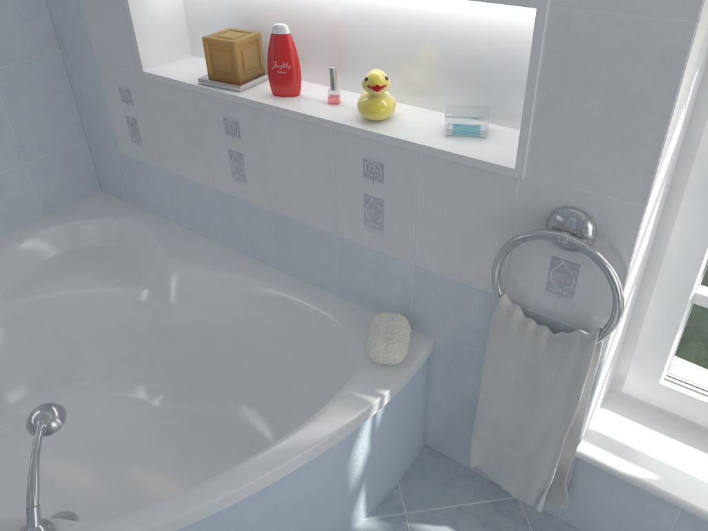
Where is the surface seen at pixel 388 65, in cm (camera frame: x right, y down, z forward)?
(9, -52, 159)

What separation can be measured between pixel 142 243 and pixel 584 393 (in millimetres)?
1574

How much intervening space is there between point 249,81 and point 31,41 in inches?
34.8

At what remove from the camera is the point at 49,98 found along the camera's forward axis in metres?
2.18

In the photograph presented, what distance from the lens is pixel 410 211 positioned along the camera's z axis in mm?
1519

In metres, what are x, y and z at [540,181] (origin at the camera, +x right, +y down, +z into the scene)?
(0.38, -0.17, 1.26)

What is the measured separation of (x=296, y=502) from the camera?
1.47 meters

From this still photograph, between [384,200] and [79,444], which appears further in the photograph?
[79,444]

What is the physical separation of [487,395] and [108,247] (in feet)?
4.93

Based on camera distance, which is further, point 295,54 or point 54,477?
point 54,477

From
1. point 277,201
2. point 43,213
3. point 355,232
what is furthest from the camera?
point 43,213

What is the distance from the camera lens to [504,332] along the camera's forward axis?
56.2 inches

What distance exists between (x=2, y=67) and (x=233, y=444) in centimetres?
145

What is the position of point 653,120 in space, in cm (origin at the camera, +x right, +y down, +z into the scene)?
(53, -25, 108)

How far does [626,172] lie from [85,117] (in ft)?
6.29

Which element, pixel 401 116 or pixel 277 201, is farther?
pixel 277 201

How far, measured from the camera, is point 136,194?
2311mm

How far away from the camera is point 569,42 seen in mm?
1099

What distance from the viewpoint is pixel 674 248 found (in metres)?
1.35

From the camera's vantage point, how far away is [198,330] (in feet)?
6.59

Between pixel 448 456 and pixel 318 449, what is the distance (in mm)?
637

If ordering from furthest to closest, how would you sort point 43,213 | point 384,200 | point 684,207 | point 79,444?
point 43,213 → point 79,444 → point 384,200 → point 684,207

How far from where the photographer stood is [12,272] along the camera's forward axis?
2.11 meters
